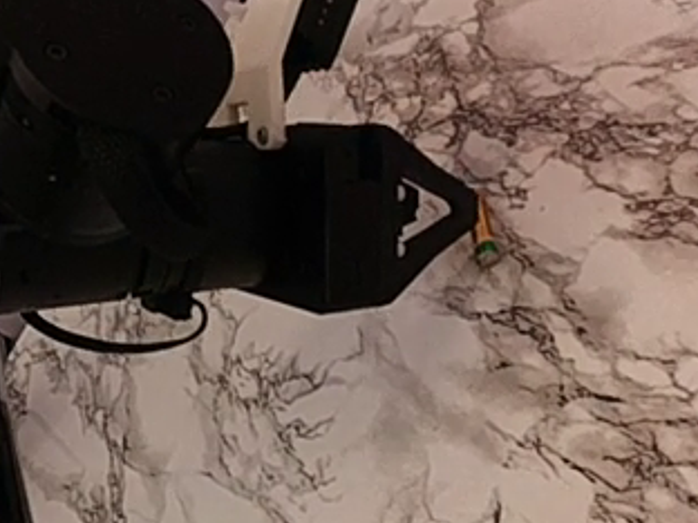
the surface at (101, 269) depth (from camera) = 0.240 m
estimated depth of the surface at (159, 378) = 0.484 m
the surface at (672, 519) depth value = 0.230 m
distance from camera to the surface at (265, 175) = 0.270 m
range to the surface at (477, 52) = 0.437 m
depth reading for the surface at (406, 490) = 0.309 m
